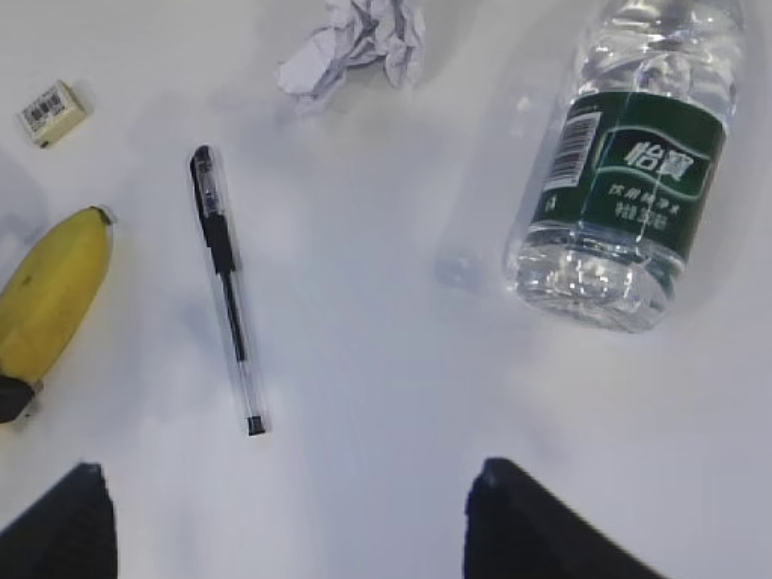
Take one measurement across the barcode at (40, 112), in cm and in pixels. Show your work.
Actual size ≈ 2.4 cm
Edges: (28, 122), (61, 96)
Size in the image = √((61 - 28)² + (122 - 96)²) = 42 px
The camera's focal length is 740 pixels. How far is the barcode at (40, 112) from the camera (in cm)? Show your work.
Distance = focal length × actual size / size in the image = 740 × 2.4 / 42 = 42.3 cm
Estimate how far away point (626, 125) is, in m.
0.282
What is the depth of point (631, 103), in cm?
28.3
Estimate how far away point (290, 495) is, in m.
0.355
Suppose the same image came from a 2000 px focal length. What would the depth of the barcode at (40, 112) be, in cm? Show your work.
Distance = focal length × actual size / size in the image = 2000 × 2.4 / 42 = 114.3 cm
